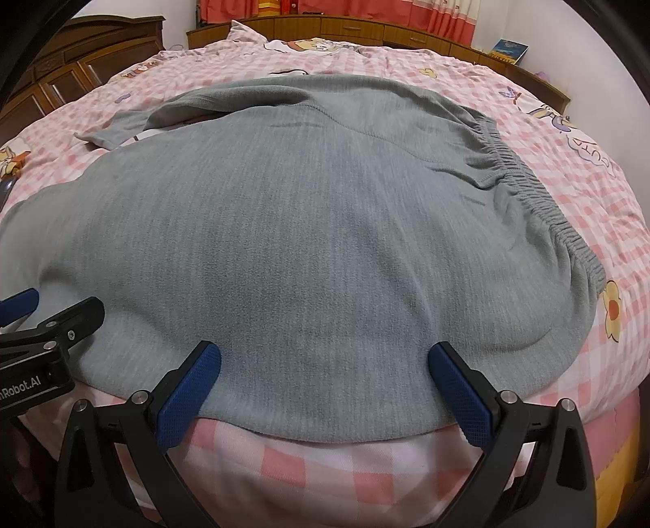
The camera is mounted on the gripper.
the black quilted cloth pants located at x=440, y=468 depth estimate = Not in view.
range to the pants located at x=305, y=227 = 10.7 cm.
